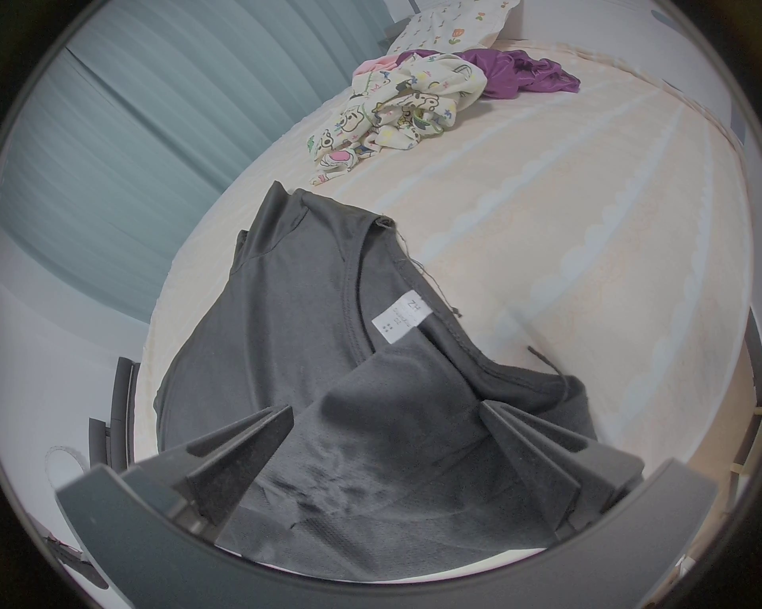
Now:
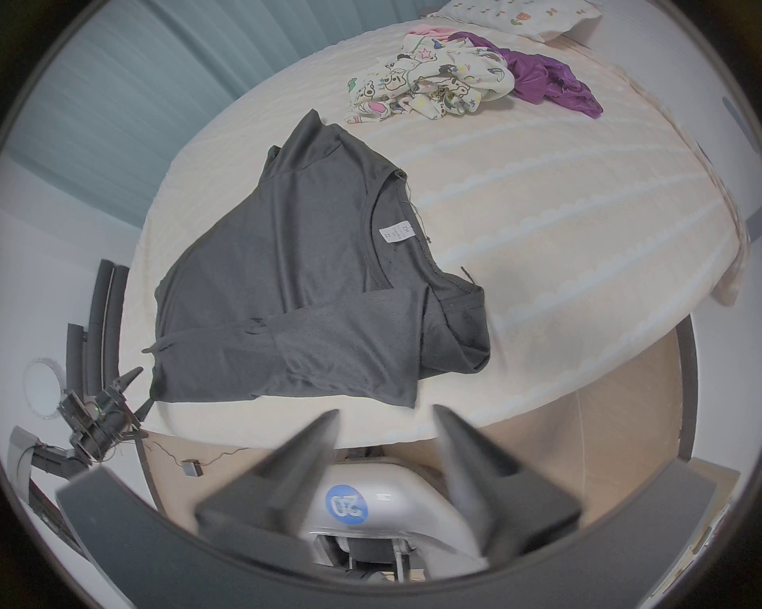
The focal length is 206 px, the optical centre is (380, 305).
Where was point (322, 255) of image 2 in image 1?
[300, 368]
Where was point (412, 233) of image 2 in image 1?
[426, 310]
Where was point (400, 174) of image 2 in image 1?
[385, 222]
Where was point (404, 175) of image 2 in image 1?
[390, 222]
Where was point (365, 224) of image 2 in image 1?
[351, 308]
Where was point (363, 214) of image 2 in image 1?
[344, 293]
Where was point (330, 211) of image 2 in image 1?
[303, 300]
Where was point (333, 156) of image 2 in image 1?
[301, 226]
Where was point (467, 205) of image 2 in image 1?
[497, 237]
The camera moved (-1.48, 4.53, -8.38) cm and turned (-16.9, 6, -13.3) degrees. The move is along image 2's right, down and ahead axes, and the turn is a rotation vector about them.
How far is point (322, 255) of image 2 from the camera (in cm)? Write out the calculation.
Same point in image 1: (300, 368)
Lens distortion: small
Without the rotation = (300, 368) rotated by (16.9, -6, 13.3) degrees = (271, 285)
Disparity in x = 271 - 322 = -51 px
Pixels from centre = 271 - 380 = -109 px
Depth = (focal length · move right - pixels from centre · move ahead) / disparity = (206 · (-1.48) - (-109) · (-8.38)) / (-51) = (-304.88 - 913.42) / (-51) = -1218.3 / (-51) = 23.9 cm
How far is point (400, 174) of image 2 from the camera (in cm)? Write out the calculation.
Same point in image 1: (385, 222)
Lens distortion: too large to triangulate
Depth ≈ 22.0 cm
